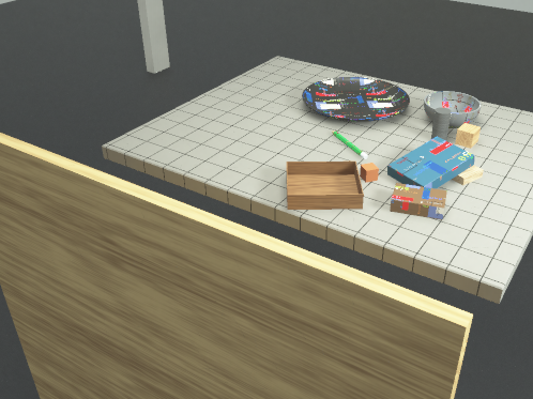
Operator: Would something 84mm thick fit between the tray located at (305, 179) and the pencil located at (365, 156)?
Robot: No.
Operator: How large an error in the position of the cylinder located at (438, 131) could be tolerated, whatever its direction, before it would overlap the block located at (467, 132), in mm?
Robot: 18
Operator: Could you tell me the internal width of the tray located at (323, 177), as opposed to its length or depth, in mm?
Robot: 110
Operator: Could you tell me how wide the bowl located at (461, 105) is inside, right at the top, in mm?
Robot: 111
